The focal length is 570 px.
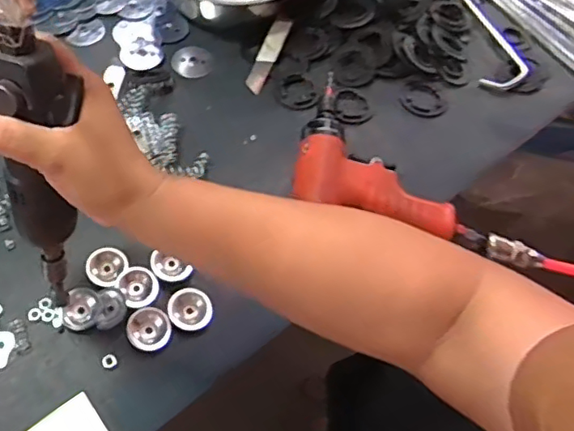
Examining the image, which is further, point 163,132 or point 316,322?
point 163,132

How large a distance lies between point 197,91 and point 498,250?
1.041 feet

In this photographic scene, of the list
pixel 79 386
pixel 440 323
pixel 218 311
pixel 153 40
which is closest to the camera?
pixel 440 323

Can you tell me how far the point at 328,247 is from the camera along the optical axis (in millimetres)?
323

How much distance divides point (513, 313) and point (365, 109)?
0.327 m

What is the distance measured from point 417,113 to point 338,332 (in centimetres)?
34.0

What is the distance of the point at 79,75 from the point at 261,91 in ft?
1.043

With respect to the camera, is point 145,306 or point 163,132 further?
point 163,132

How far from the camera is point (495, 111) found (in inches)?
25.14

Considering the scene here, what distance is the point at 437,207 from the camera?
0.525m

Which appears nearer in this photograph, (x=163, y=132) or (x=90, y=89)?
(x=90, y=89)

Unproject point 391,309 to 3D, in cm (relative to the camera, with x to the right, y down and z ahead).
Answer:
(5.4, 5.1, 33.0)

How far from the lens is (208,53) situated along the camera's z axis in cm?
61.4

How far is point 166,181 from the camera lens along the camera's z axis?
0.312 m

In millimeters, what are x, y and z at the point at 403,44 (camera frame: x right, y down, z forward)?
(119, -182, 626)

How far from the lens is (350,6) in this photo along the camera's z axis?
0.632m

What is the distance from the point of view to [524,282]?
1.109 ft

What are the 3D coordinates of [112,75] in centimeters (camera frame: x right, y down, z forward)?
(-18.3, -14.6, 56.3)

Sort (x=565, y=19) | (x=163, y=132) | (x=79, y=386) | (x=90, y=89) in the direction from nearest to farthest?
(x=90, y=89), (x=79, y=386), (x=163, y=132), (x=565, y=19)

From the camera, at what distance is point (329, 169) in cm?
50.7

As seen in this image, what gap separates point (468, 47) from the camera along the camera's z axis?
0.672m

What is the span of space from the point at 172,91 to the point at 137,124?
5.7cm

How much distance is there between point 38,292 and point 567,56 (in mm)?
609
